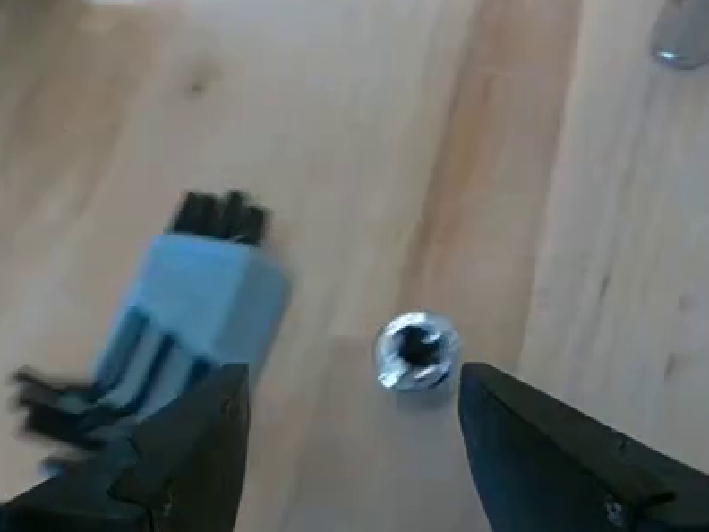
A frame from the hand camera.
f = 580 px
the small steel socket side-to-side offset:
1.1 centimetres right
